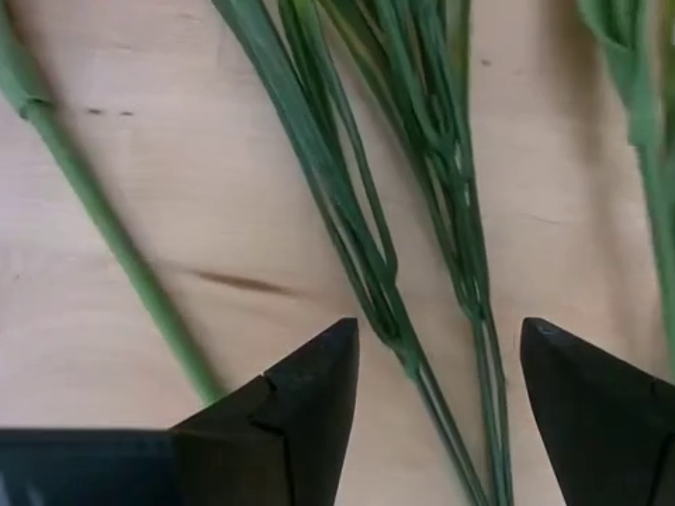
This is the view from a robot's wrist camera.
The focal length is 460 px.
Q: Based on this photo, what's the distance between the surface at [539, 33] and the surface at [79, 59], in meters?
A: Close to 0.108 m.
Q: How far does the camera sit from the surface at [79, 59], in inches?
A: It's 4.3 in away.
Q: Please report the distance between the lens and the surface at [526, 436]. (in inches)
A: Roughly 4.5 in.
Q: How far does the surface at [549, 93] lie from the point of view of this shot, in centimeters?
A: The camera is 10.9 cm from the surface at [549, 93].
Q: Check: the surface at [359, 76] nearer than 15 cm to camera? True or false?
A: True
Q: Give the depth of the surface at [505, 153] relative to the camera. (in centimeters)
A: Approximately 11.0 cm.
